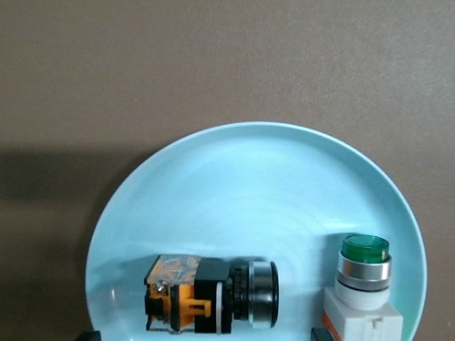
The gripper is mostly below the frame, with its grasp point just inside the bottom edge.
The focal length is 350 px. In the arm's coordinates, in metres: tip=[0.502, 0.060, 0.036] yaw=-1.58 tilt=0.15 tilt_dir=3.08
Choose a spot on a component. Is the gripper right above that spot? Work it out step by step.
Component: at (196, 293)
Going straight down, the gripper lands at: (210, 322)
Offset right in the image ≈ -0.006 m
Offset up in the image ≈ 0.016 m
Image right, in the arm's axes = (cos(yaw), sin(yaw)) = (cos(-1.58), sin(-1.58)) = (-0.009, -1.000)
Image up, in the arm's axes = (-sin(yaw), cos(yaw)) = (1.000, -0.009)
Move = offset right × image right + offset up × image up = -0.006 × (-0.009, -1.000) + 0.016 × (1.000, -0.009) = (0.016, 0.006) m
Target = tip + move = (0.502, 0.060) + (0.016, 0.006) = (0.518, 0.066) m
Distance to move = √(0.016² + 0.006²) = 0.017 m
Lined up (within 0.02 m)? 0.017 < 0.02, so yes
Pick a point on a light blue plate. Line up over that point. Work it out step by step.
Light blue plate: at (277, 192)
Going straight down, the gripper lands at: (210, 322)
Offset right in the image ≈ 0.037 m
Offset up in the image ≈ 0.058 m
Image right, in the arm's axes = (cos(yaw), sin(yaw)) = (cos(-1.58), sin(-1.58)) = (-0.009, -1.000)
Image up, in the arm's axes = (-sin(yaw), cos(yaw)) = (1.000, -0.009)
Move = offset right × image right + offset up × image up = 0.037 × (-0.009, -1.000) + 0.058 × (1.000, -0.009) = (0.058, -0.038) m
Target = tip + move = (0.502, 0.060) + (0.058, -0.038) = (0.560, 0.022) m
Distance to move = √(0.058² + (-0.038)²) = 0.069 m
Lined up to begin with (within 0.02 m)? 0.069 ≥ 0.02, so no
